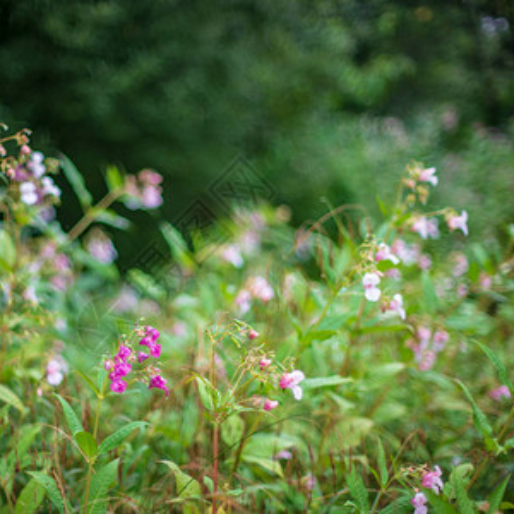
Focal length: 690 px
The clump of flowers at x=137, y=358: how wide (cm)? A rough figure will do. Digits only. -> 9
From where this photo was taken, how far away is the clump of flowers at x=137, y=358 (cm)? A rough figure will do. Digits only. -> 100
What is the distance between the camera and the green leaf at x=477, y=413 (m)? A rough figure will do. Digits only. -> 1.06
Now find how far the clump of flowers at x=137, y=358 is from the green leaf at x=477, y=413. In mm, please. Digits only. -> 530
